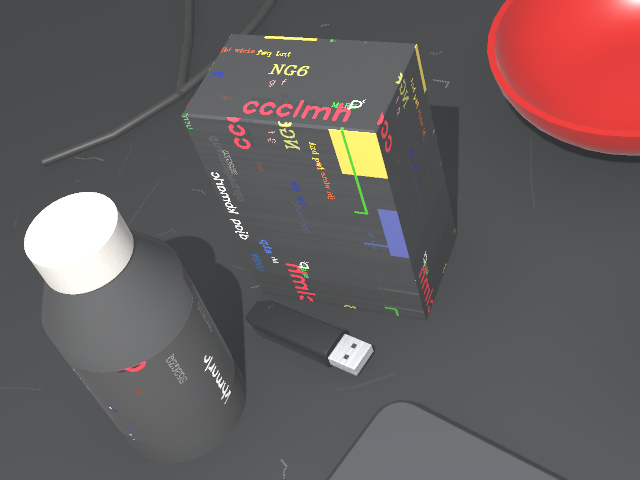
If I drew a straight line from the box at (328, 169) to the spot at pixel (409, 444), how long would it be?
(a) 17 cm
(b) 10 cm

(b)

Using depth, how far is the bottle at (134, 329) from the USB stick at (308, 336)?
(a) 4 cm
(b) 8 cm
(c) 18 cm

(b)

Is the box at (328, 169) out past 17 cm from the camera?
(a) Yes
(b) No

(a)

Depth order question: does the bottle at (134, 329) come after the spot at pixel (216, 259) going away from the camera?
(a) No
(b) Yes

(a)

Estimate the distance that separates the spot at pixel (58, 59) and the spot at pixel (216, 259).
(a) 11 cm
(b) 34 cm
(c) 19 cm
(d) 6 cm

(c)

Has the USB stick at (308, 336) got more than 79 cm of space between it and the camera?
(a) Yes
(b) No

(b)

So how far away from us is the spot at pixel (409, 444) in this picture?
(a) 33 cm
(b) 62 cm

(a)

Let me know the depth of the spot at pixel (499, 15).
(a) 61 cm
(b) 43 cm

(b)

